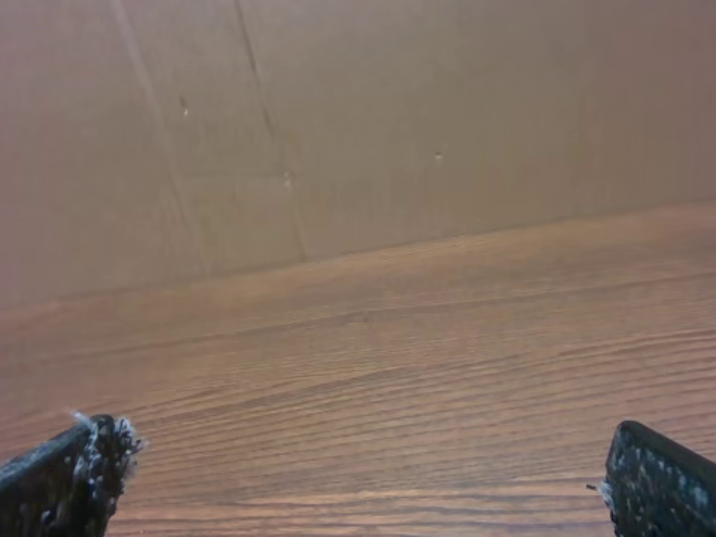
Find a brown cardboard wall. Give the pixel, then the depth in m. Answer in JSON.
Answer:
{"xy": [348, 121], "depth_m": 0.588}

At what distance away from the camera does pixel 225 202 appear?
0.650m

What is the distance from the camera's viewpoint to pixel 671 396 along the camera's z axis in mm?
320

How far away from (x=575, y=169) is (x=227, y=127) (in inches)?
17.04

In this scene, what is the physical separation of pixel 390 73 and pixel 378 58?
0.070 feet

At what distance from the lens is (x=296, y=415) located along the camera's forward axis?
0.390m

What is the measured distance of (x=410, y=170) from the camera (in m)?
0.606

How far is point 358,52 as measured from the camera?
0.552m

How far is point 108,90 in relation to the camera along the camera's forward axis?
0.599 metres

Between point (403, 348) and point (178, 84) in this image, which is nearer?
point (403, 348)

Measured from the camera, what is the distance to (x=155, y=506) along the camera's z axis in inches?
13.30

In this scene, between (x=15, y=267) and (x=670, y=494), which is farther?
(x=15, y=267)

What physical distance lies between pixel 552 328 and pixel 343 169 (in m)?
0.326

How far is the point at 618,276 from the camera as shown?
468 mm

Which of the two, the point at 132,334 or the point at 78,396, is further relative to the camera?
the point at 132,334

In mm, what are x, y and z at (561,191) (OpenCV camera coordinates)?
(256, -97, 597)

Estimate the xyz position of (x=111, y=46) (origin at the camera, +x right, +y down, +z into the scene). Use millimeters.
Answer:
(-291, -261, 575)

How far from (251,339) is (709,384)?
40.2 cm
